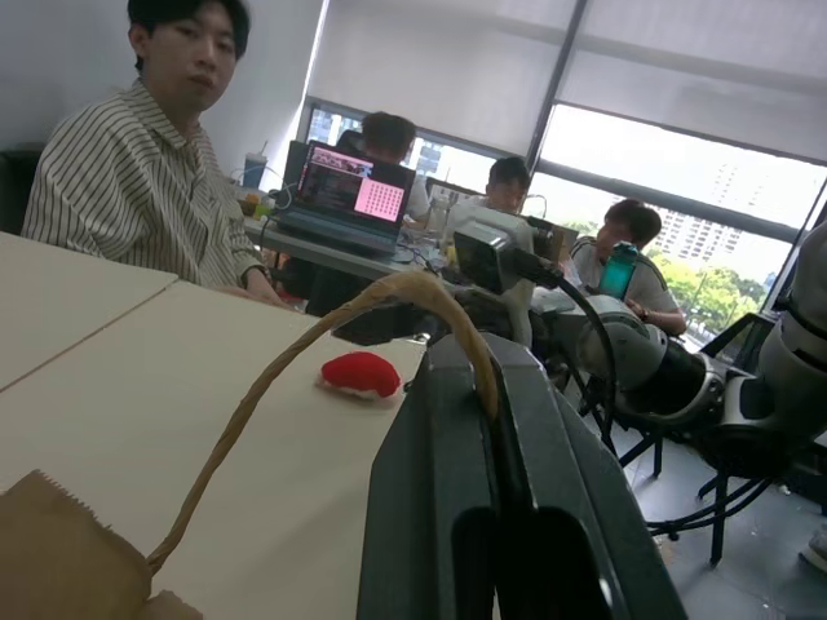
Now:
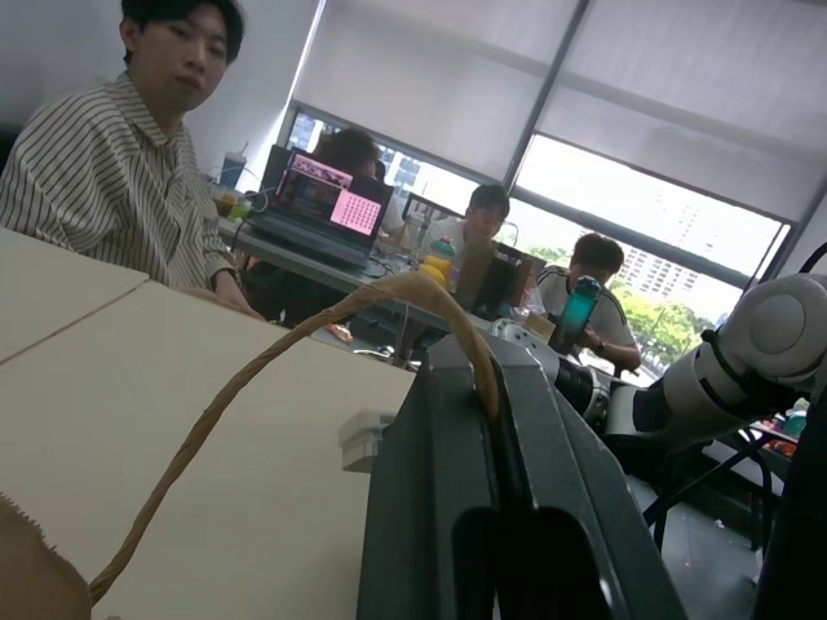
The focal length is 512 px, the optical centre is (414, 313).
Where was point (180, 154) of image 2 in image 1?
[200, 155]
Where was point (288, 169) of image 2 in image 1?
[308, 163]
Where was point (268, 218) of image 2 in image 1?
[292, 214]
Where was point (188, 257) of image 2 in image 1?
[217, 258]
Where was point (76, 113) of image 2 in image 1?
[95, 123]
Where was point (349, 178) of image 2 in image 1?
[370, 166]
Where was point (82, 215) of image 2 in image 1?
[109, 223]
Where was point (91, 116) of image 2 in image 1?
[109, 125]
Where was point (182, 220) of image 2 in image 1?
[209, 221]
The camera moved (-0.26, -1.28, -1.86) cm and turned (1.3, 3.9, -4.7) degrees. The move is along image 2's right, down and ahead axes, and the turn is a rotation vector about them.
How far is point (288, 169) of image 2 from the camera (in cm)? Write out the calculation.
Same point in image 1: (308, 163)
Lens distortion: small
Without the rotation = (308, 163) rotated by (-1.3, -3.9, 4.7) degrees = (284, 164)
Parallax in y = 164 - 169 = -5 px, too small to triangulate
Depth by eye ~ 122.7 cm
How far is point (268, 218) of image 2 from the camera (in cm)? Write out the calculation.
Same point in image 1: (292, 214)
Lens distortion: small
Without the rotation = (292, 214) rotated by (-1.3, -3.9, 4.7) degrees = (263, 213)
Parallax in x = 263 - 268 = -5 px, too small to triangulate
Depth by eye ~ 120.6 cm
